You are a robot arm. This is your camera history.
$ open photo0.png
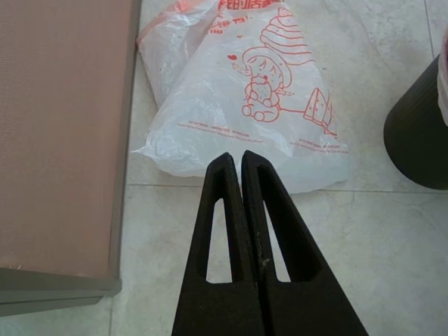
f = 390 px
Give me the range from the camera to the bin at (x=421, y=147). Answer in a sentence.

It's roughly 25.4 in from the lens.

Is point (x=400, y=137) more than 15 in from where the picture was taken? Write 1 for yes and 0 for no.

1

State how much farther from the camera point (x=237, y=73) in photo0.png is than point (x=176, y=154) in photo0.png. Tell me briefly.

4.8 in behind.

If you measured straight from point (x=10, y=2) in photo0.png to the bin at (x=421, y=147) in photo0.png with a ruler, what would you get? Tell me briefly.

23.7 in or so.

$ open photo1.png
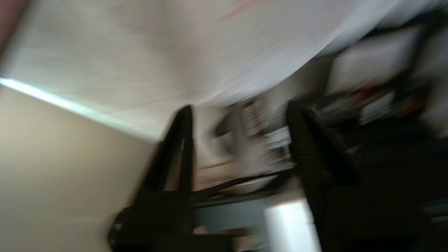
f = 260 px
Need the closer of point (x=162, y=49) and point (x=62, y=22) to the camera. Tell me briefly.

Looks like point (x=62, y=22).

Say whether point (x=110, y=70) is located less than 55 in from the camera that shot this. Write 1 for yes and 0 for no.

1

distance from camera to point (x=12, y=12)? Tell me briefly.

About 15.0 in from the camera.

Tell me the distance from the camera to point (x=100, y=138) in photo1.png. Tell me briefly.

Depth: 35.1 in.

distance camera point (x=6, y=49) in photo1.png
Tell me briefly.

Looks like 13.9 in.

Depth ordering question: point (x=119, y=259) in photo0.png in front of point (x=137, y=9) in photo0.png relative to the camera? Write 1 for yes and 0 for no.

1

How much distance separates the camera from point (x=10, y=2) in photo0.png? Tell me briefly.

11.2 in, roughly.

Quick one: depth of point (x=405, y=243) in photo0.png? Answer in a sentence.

It's roughly 27.6 in from the lens.

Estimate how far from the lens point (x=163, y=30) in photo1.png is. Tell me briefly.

23.8 in.

